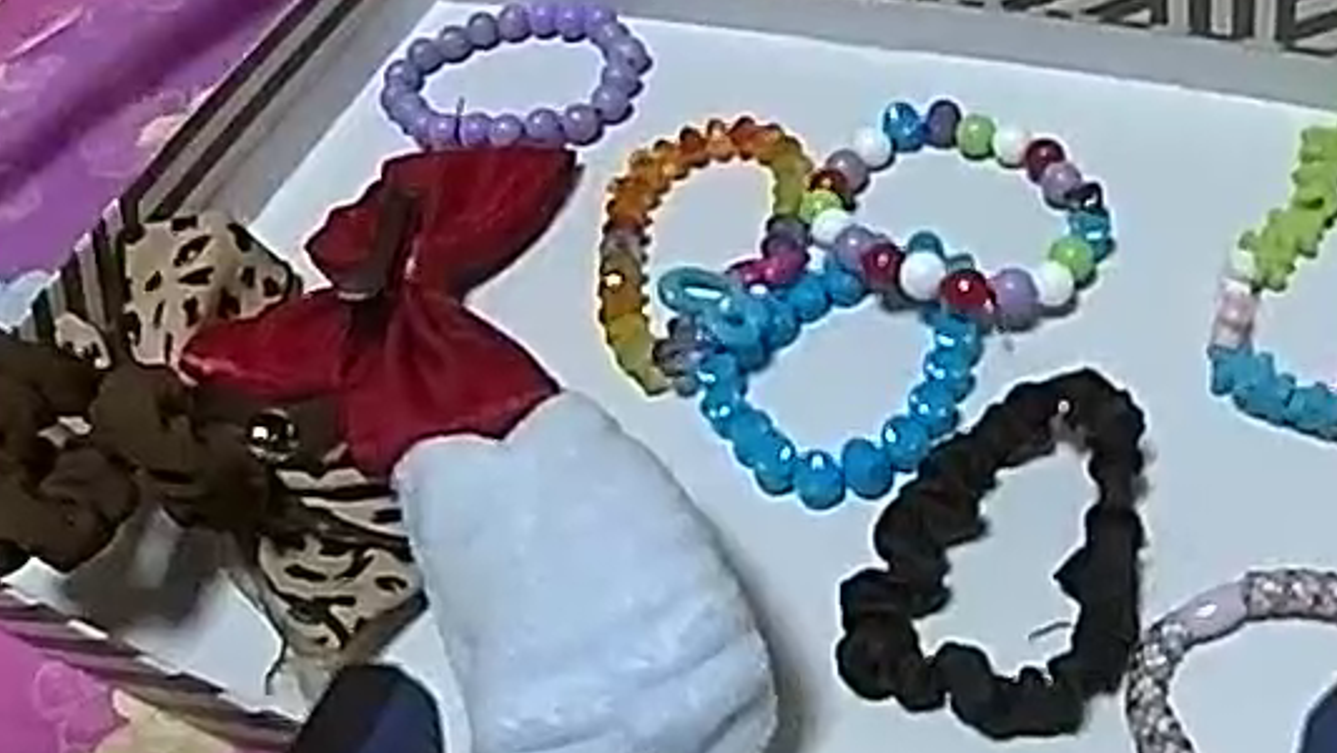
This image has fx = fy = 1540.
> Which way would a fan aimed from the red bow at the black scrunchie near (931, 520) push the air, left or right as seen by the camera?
right
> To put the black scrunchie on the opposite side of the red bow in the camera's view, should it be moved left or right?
left
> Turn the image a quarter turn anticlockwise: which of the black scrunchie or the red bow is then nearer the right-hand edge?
the black scrunchie
